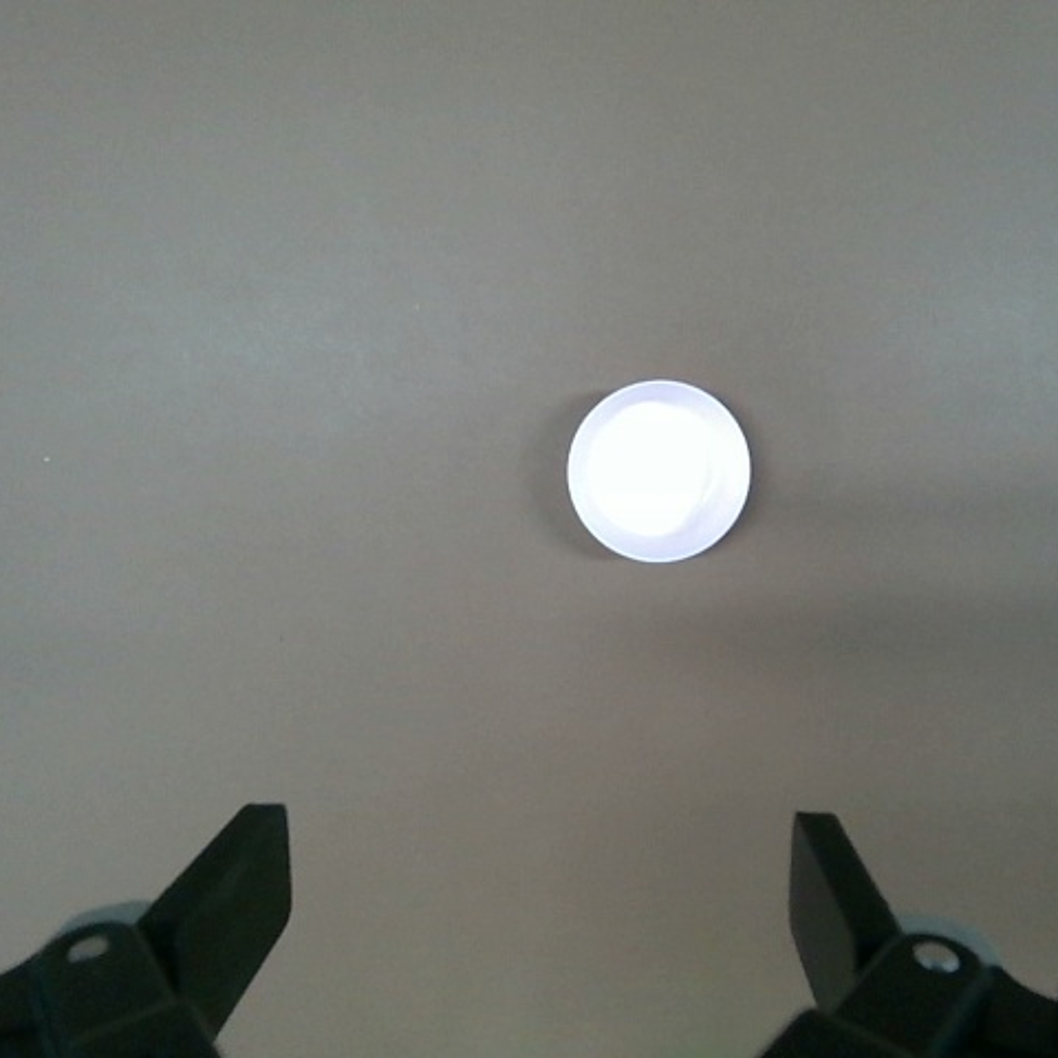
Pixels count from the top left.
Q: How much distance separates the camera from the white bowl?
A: ~60.1cm.
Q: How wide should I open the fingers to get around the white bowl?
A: ~12.6cm.
